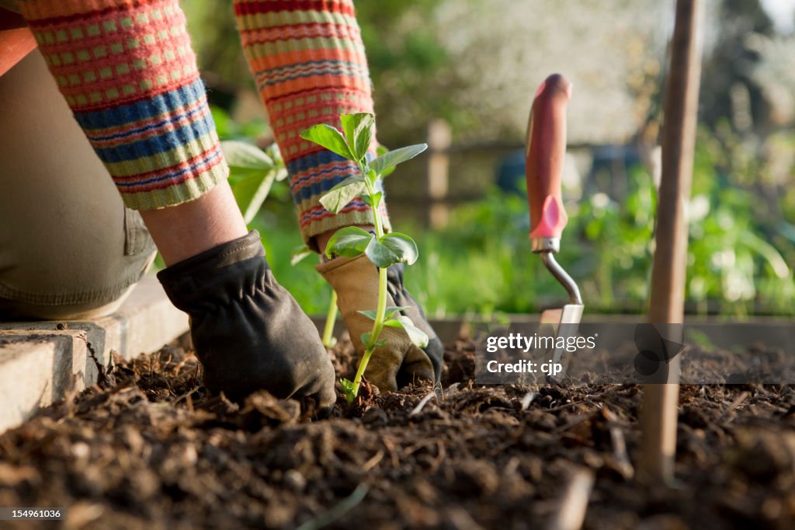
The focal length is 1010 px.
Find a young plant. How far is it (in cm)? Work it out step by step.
Pixel: (365, 238)
Opposite edges: (353, 114), (358, 394)
Span in pixels = √((358 - 353)² + (394 - 114)²) = 280 px
Actual span ≈ 21.4 cm
Depth = focal length · actual span / span in pixels = 1010 · 21.4 / 280 = 77.2 cm
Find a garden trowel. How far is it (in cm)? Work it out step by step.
Pixel: (550, 198)
Opposite edges: (544, 81), (559, 363)
Span in pixels = √((559 - 544)² + (363 - 81)²) = 282 px
Actual span ≈ 24.1 cm
Depth = focal length · actual span / span in pixels = 1010 · 24.1 / 282 = 86.3 cm
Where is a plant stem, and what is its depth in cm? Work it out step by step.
Pixel: (382, 294)
Opposite edges: (358, 394), (361, 165)
Span in pixels = √((361 - 358)² + (394 - 165)²) = 229 px
Actual span ≈ 17.8 cm
Depth = focal length · actual span / span in pixels = 1010 · 17.8 / 229 = 78.5 cm
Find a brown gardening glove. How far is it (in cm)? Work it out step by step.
Pixel: (398, 343)
Opposite edges: (339, 258), (435, 382)
Span in pixels = √((435 - 339)² + (382 - 258)²) = 157 px
Actual span ≈ 13.3 cm
Depth = focal length · actual span / span in pixels = 1010 · 13.3 / 157 = 85.6 cm
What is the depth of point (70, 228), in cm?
91.5
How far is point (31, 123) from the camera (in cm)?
89.9
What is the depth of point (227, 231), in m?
0.746
